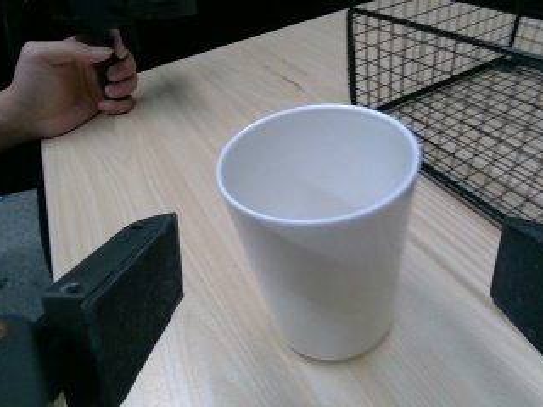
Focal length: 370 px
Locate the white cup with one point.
column 323, row 229
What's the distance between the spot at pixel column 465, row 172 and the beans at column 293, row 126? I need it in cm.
Not in frame.
